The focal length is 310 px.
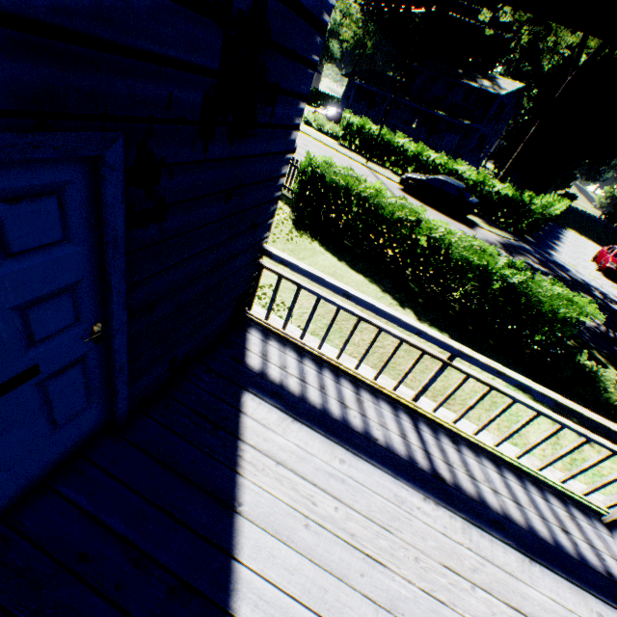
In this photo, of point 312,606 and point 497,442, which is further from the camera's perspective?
point 497,442

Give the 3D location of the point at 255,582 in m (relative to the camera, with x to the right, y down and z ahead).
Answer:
(-0.36, 1.86, 2.09)

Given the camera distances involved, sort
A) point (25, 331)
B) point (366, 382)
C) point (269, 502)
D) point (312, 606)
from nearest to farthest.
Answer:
point (25, 331) → point (312, 606) → point (269, 502) → point (366, 382)

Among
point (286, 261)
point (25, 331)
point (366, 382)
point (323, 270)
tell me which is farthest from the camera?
point (323, 270)

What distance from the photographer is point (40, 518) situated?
1991mm

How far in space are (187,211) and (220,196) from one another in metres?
0.35

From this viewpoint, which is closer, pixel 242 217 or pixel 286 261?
pixel 242 217

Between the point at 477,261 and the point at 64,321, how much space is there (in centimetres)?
798

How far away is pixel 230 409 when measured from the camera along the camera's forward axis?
9.91 feet

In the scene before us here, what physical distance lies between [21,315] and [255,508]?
2.06 meters

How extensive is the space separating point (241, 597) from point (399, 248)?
28.0ft

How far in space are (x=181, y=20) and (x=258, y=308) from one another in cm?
315

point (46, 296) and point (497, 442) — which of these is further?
point (497, 442)

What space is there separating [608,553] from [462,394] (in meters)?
2.85

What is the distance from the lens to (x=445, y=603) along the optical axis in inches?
93.0

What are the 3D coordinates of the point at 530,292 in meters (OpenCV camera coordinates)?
(4.93, -0.35, 6.85)

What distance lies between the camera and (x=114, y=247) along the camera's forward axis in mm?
1598

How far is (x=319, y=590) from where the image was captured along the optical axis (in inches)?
85.5

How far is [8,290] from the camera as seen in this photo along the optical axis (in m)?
1.32

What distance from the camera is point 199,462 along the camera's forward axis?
2.56 metres

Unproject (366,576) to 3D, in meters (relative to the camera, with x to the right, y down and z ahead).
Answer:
(0.44, 2.02, 2.32)

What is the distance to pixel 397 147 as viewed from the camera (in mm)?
23531

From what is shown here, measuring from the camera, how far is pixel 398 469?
3.12m
